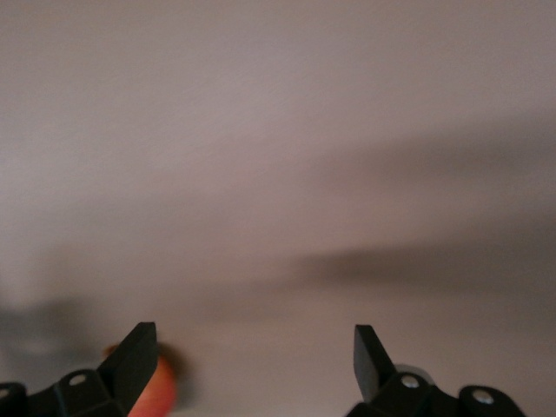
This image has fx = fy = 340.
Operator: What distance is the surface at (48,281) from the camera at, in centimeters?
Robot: 33.2
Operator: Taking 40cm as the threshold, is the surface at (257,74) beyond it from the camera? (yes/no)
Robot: No.
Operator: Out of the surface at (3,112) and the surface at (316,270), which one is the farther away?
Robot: surface at (3,112)
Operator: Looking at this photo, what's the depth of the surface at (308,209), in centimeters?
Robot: 24.6
